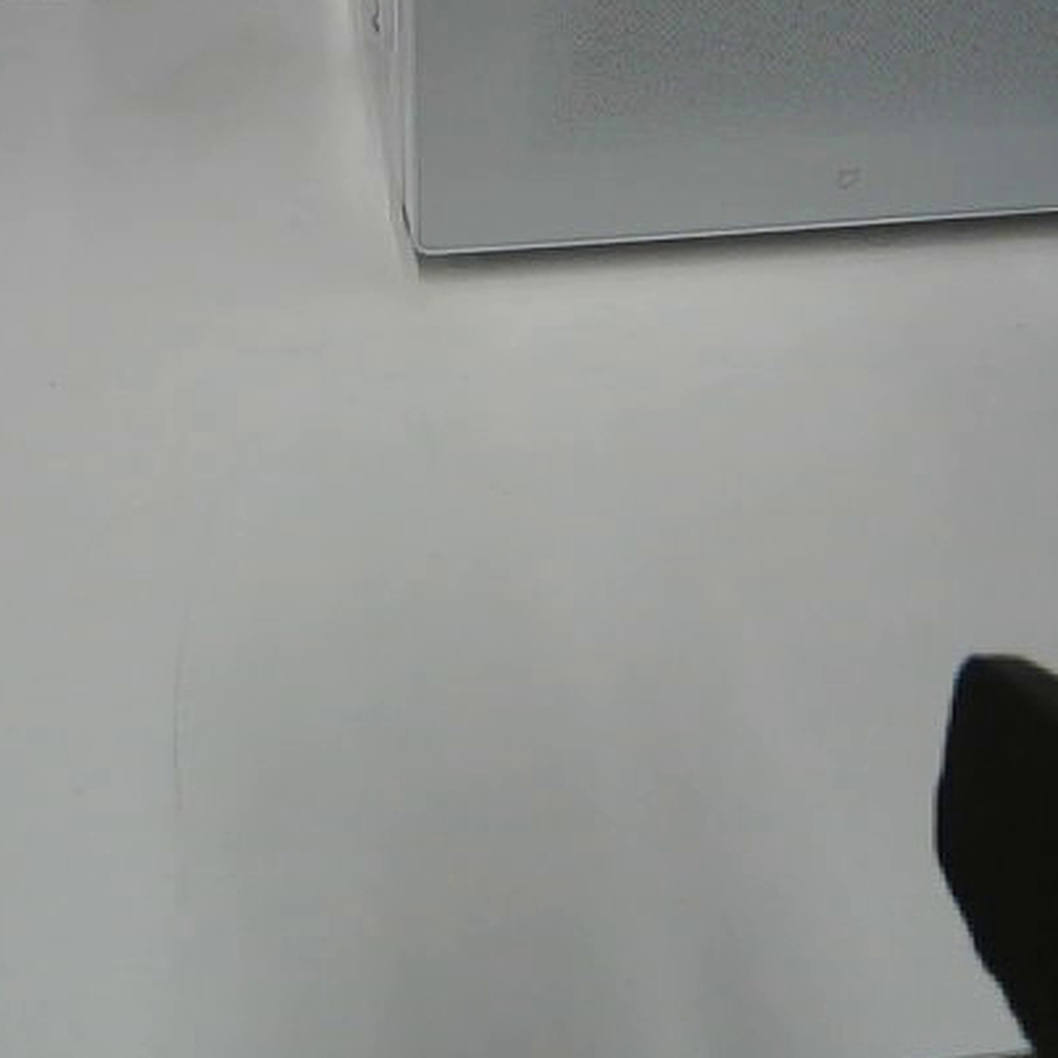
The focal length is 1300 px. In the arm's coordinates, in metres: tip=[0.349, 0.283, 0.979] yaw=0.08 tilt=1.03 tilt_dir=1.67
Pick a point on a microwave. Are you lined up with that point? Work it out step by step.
Microwave: at (590, 82)
Where the gripper would land if lowered vertically: below the image
Gap right in the image ≈ 0.052 m
Gap up in the image ≈ 0.354 m
Image right, in the arm's axes = (cos(yaw), sin(yaw)) = (cos(0.08), sin(0.08)) = (0.997, 0.080)
Image up, in the arm's axes = (-sin(yaw), cos(yaw)) = (-0.080, 0.997)
Move = gap right × image right + gap up × image up = 0.052 × (0.997, 0.080) + 0.354 × (-0.080, 0.997) = (0.024, 0.357) m
Target = tip + move = (0.349, 0.283) + (0.024, 0.357) = (0.373, 0.640) m
Length of the move = √(0.024² + 0.357²) = 0.358 m
Lined up (within 0.02 m)? 0.358 ≥ 0.02, so no
